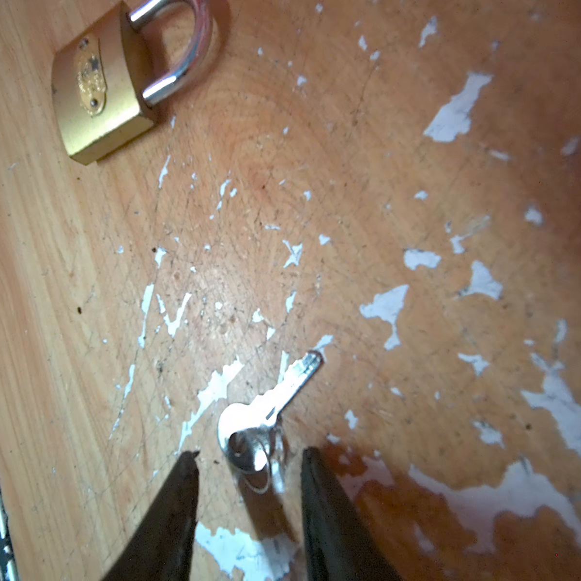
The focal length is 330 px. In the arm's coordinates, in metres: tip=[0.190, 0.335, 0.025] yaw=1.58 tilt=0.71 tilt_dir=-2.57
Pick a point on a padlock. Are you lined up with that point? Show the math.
Padlock: pixel (103, 107)
Spot straight below the gripper: (259, 452)
Offset right in the image ≈ -0.057 m
Offset up in the image ≈ 0.116 m
Image right, in the arm's axes = (cos(yaw), sin(yaw)) = (cos(1.58), sin(1.58)) = (-0.009, 1.000)
Image up, in the arm's axes = (-sin(yaw), cos(yaw)) = (-1.000, -0.009)
Move = offset right * image right + offset up * image up = -0.057 * (-0.009, 1.000) + 0.116 * (-1.000, -0.009) = (-0.115, -0.058) m
Goal = tip + move = (0.190, 0.335) + (-0.115, -0.058) = (0.075, 0.277) m
Length of the move = sqrt((-0.115)^2 + (-0.058)^2) = 0.129 m
Lined up (within 0.02 m)? 0.129 >= 0.02, so no
